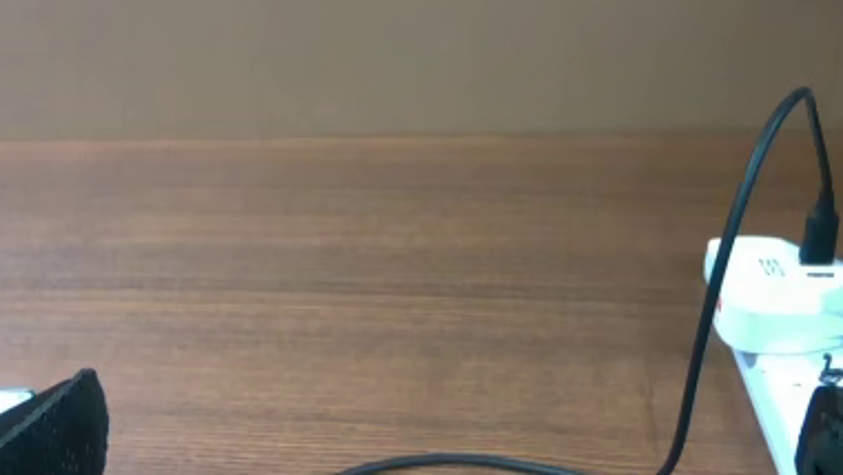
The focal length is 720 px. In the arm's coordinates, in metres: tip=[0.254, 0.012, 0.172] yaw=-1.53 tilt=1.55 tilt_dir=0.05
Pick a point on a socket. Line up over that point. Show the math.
Socket: pixel (795, 300)
Where the gripper would land: below the picture
Gap right in the picture ≈ 0.148 m
Gap up in the picture ≈ 0.196 m
Picture right, in the arm's axes = (cos(yaw), sin(yaw)) = (cos(-1.53), sin(-1.53)) = (0.041, -0.999)
Picture up, in the arm's axes = (-sin(yaw), cos(yaw)) = (0.999, 0.041)
Move = gap right × picture right + gap up × picture up = 0.148 × (0.041, -0.999) + 0.196 × (0.999, 0.041) = (0.202, -0.140) m
New position = tip + move = (0.254, 0.012) + (0.202, -0.140) = (0.456, -0.128) m
Length of the move = √(0.202² + (-0.140)²) = 0.246 m
Lined up before the move (within 0.02 m)? 0.246 ≥ 0.02, so no
